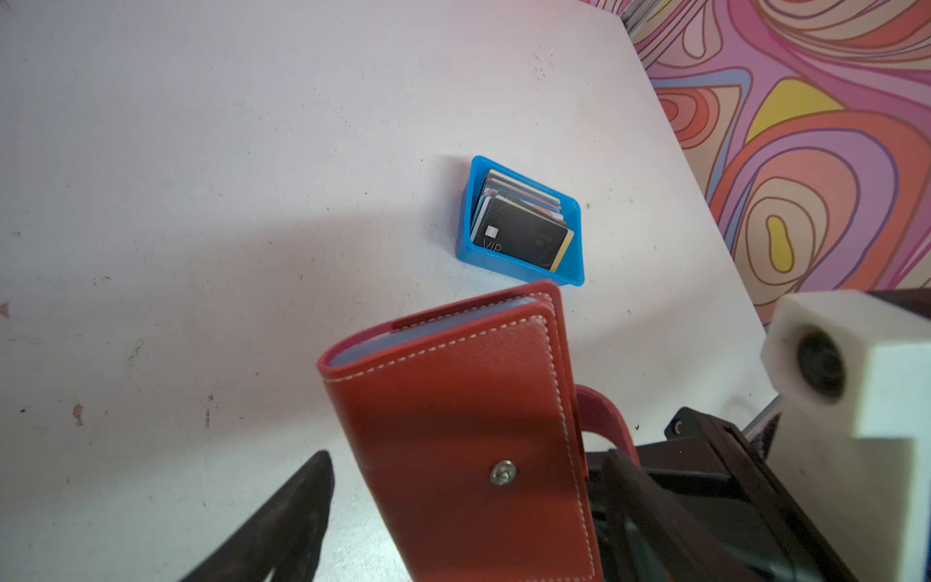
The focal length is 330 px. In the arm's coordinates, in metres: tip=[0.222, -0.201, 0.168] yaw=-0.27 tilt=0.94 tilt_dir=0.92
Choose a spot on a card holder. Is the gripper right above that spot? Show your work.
Card holder: at (468, 403)
Where the gripper would land: (465, 474)
Offset right in the image: about -0.009 m
Offset up in the image: about 0.016 m
Image right, in the arm's axes = (cos(yaw), sin(yaw)) = (cos(-0.27), sin(-0.27)) = (0.964, -0.267)
Image up, in the arm's axes = (-sin(yaw), cos(yaw)) = (0.267, 0.964)
Move = offset right * image right + offset up * image up = -0.009 * (0.964, -0.267) + 0.016 * (0.267, 0.964) = (-0.004, 0.018) m
Goal = tip + move = (0.222, -0.201) + (-0.004, 0.018) = (0.218, -0.183) m
Length of the move = sqrt((-0.004)^2 + 0.018^2) = 0.018 m
Lined up (within 0.02 m)? 0.018 < 0.02, so yes
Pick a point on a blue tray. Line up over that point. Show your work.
Blue tray: at (466, 241)
Where the gripper would land: (465, 474)
Offset right in the image: about 0.061 m
Offset up in the image: about 0.144 m
Image right, in the arm's axes = (cos(yaw), sin(yaw)) = (cos(-0.27), sin(-0.27)) = (0.964, -0.267)
Image up, in the arm's axes = (-sin(yaw), cos(yaw)) = (0.267, 0.964)
Move = offset right * image right + offset up * image up = 0.061 * (0.964, -0.267) + 0.144 * (0.267, 0.964) = (0.097, 0.123) m
Goal = tip + move = (0.222, -0.201) + (0.097, 0.123) = (0.319, -0.078) m
Length of the move = sqrt(0.097^2 + 0.123^2) = 0.157 m
Lined up before the move (within 0.02 m)? 0.157 >= 0.02, so no
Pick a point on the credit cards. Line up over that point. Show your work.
Credit cards: at (519, 234)
Where the gripper would land: (465, 474)
Offset right in the image: about 0.115 m
Offset up in the image: about 0.165 m
Image right, in the arm's axes = (cos(yaw), sin(yaw)) = (cos(-0.27), sin(-0.27)) = (0.964, -0.267)
Image up, in the arm's axes = (-sin(yaw), cos(yaw)) = (0.267, 0.964)
Move = offset right * image right + offset up * image up = 0.115 * (0.964, -0.267) + 0.165 * (0.267, 0.964) = (0.155, 0.128) m
Goal = tip + move = (0.222, -0.201) + (0.155, 0.128) = (0.377, -0.073) m
Length of the move = sqrt(0.155^2 + 0.128^2) = 0.201 m
Lined up before the move (within 0.02 m)? 0.201 >= 0.02, so no
